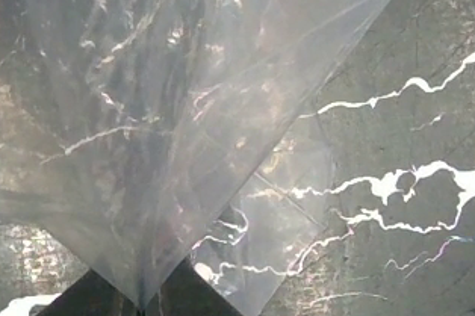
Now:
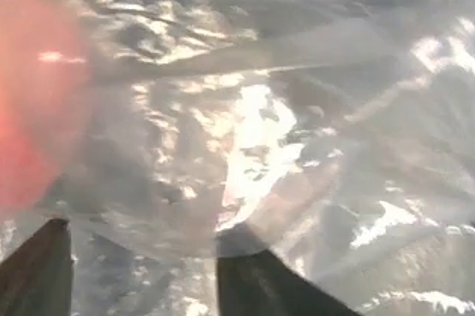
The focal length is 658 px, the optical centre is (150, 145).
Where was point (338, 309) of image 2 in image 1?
on the gripper
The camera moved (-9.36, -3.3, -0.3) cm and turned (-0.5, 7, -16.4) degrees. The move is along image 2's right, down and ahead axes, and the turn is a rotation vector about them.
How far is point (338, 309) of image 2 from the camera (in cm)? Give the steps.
In image 1: it moves with the camera, so can't triangulate
Estimated depth ≈ 9.3 cm
